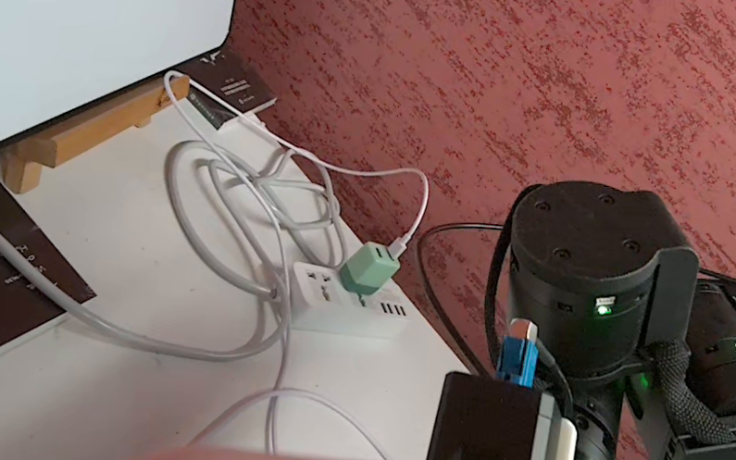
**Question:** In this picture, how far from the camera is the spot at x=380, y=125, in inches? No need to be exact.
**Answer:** Approx. 31 in

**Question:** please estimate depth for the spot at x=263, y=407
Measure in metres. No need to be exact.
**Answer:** Approx. 0.50 m

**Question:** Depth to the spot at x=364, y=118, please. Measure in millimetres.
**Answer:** Approx. 803 mm

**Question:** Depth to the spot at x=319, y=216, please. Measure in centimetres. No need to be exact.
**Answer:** Approx. 72 cm

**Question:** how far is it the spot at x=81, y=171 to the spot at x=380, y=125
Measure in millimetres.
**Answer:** Approx. 378 mm

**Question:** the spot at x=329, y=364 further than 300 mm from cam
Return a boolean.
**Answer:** True

